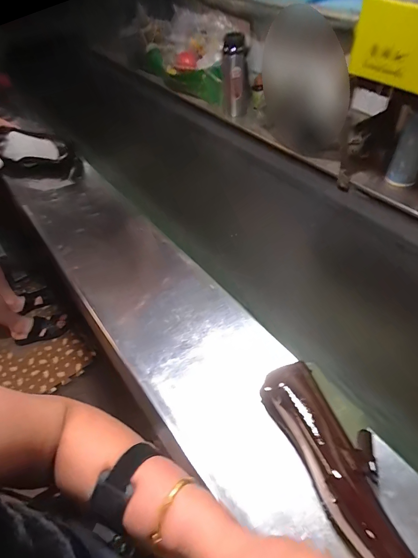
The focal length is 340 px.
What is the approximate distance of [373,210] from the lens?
826 mm

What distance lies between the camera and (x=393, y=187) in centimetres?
86.5

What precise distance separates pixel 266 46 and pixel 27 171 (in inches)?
30.16

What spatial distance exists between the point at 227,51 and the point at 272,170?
0.397 meters

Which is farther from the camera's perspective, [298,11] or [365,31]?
[298,11]

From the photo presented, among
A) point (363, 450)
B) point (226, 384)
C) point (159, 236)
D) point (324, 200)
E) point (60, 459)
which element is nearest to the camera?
point (60, 459)

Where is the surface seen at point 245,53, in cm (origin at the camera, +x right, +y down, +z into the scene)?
(11.7, -71.5, 106.6)

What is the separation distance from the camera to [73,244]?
2.662 ft

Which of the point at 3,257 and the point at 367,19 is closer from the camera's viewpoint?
the point at 367,19

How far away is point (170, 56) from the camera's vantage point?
55.20 inches

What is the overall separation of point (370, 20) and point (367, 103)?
266mm

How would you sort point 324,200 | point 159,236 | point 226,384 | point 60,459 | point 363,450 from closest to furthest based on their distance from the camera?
1. point 60,459
2. point 363,450
3. point 226,384
4. point 159,236
5. point 324,200

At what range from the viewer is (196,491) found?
0.275 metres

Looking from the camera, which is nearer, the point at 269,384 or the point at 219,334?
the point at 269,384

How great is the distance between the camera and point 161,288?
686 millimetres

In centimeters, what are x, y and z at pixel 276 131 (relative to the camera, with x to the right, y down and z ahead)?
(21.2, -46.0, 105.3)

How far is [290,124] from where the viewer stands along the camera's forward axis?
102.2 cm

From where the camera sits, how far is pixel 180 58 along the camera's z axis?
125.5cm

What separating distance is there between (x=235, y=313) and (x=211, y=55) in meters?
1.089

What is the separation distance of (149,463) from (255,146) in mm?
1084

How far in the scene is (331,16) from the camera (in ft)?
2.865

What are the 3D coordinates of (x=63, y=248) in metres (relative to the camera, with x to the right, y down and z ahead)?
(-0.348, -0.072, 0.802)

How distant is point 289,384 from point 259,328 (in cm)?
14.7
